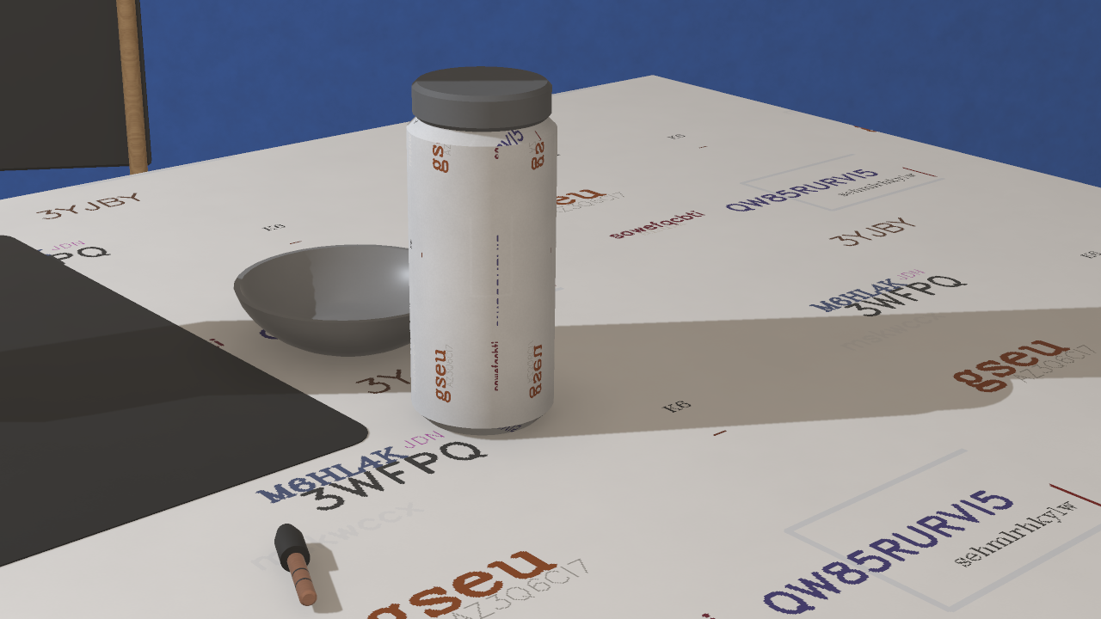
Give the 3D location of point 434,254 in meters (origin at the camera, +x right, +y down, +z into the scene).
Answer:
(-0.049, -0.023, 0.704)

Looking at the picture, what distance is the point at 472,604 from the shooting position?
1.967 ft

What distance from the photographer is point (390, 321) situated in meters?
0.782

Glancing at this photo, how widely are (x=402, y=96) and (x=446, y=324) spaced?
314.2cm

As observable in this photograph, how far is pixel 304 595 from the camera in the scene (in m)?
0.590

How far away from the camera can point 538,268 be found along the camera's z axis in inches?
28.01

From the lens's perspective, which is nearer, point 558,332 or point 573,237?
point 558,332

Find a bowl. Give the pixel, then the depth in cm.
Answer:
(332, 297), 87.0 cm

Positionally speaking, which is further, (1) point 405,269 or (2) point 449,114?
(1) point 405,269

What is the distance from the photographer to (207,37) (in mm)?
3675

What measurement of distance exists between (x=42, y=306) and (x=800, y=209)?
1.520ft

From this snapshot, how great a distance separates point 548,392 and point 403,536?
0.121 meters

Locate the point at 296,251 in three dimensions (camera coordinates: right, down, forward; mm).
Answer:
(-132, -30, 871)

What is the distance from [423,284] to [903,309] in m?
0.298

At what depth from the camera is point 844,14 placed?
3.926 metres

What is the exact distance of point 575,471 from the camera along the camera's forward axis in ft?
2.300

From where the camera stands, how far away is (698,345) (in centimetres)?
83.6

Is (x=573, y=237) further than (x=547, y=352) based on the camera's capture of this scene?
Yes

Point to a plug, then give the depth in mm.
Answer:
(296,561), 609 mm
